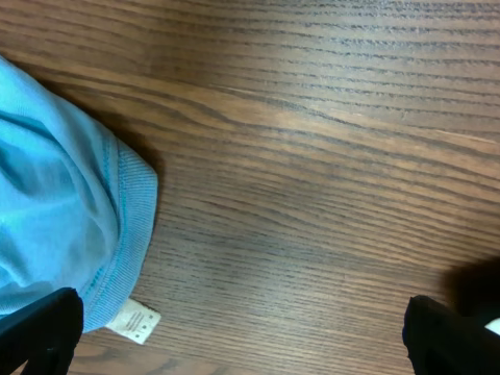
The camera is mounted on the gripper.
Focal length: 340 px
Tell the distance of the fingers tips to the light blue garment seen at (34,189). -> 126 millimetres
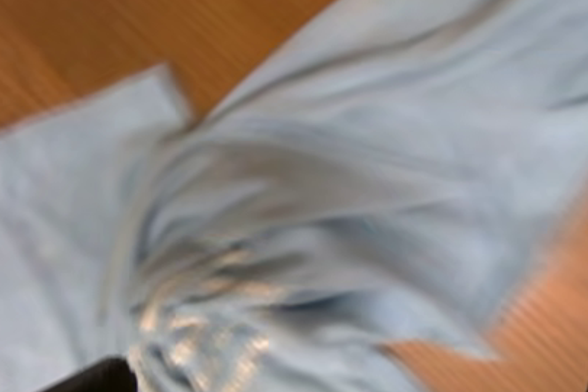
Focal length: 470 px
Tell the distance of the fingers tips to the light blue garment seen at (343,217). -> 178 millimetres
